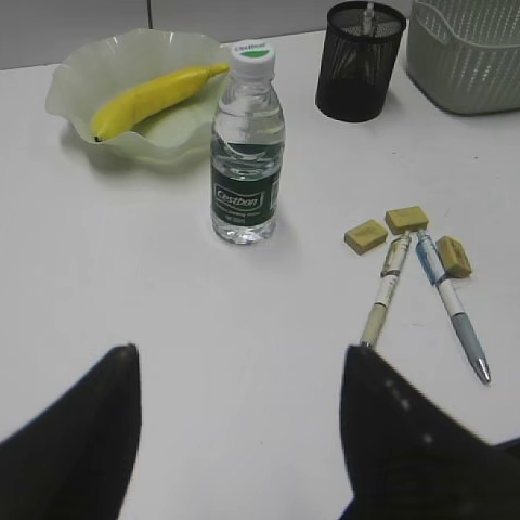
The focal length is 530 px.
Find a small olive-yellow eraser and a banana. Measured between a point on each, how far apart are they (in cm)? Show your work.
Small olive-yellow eraser: pixel (406, 219), depth ≈ 47.8 cm
Banana: pixel (160, 92), depth ≈ 57.1 cm
Offset in the image plane ≈ 27.0 cm
Depth offset = 57.1 − 47.8 = 9.3 cm
Total distance = √(offset in the image plane² + depth offset²) = √(27.0² + 9.3²) = 28.6 cm
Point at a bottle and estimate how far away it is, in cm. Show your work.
Position in the image: (247, 140)
Edge pixels: (212, 139), (283, 145)
Size in pixels = √((283 − 212)² + (145 − 139)²) = 71 px
True size ≈ 5.4 cm
Distance = focal length × true size / size in pixels = 530 × 5.4 / 71 = 40.3 cm
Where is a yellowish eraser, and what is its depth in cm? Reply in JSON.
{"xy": [371, 233], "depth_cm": 46.7}
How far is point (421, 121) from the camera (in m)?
0.598
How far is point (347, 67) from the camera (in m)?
0.555
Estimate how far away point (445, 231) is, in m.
0.485
